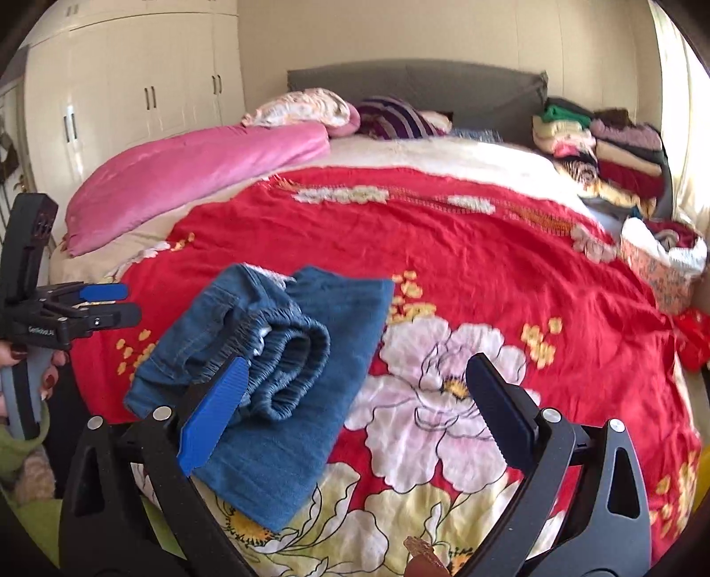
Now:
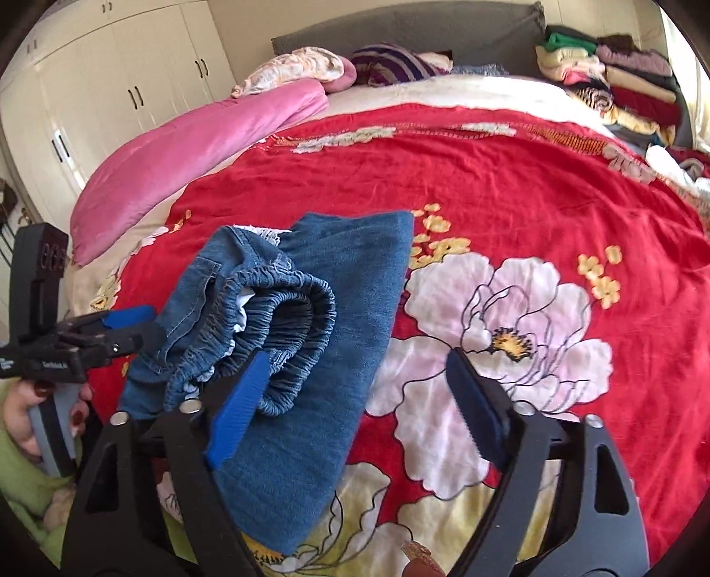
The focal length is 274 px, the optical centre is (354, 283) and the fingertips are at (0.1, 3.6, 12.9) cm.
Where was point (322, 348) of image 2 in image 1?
[317, 375]
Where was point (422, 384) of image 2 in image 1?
[387, 409]
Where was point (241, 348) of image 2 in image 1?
[255, 367]
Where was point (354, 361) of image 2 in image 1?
[339, 388]
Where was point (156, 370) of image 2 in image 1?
[169, 374]
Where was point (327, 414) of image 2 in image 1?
[316, 423]
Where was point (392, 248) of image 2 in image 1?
[375, 307]
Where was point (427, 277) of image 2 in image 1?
[399, 333]
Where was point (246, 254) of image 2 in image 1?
[262, 294]
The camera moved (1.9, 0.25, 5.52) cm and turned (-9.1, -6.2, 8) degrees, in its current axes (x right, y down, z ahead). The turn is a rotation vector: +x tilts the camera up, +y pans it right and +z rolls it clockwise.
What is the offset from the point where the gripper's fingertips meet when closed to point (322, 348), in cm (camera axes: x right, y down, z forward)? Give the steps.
In image 1: (317, 375)
Lens distortion: small
Corrected for the turn = (317, 375) rotated by (9.1, 6.2, -8) degrees = (357, 330)
Parallax in x = 357 - 322 = 35 px
Pixels from centre = 357 - 354 = 3 px
Depth = (focal length * move right - pixels from centre * move ahead) / parallax = (274 * 1.9 - 3 * 5.52) / 35 = (520.6 - 16.56) / 35 = 504.04 / 35 = 14.4 cm
Right of the camera = (x - centre x) * depth / focal length = (322 - 354) * 14.4 / 274 = -1.7 cm
Down from the camera = (y - centre y) * depth / focal length = (348 - 283) * 14.4 / 274 = 3.4 cm
From the fingertips = (right, down, depth) - fingertips = (-1.7, 3.4, 14.4) - (0.1, 3.6, 12.9) = (-1.8, -0.2, 1.5) cm
Is that point where the fingertips would close? maybe
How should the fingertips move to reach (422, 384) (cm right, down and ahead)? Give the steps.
In image 1: (387, 409)
Lens distortion: too large to triangulate
Depth by eye ≈ 14.0 cm
Right of the camera ≈ 3.7 cm
Down from the camera ≈ 5.5 cm
From the fingertips = (right, down, depth) - fingertips = (3.7, 5.5, 14.0) - (0.1, 3.6, 12.9) = (3.6, 1.9, 1.1) cm
Is that point where the fingertips would close? no
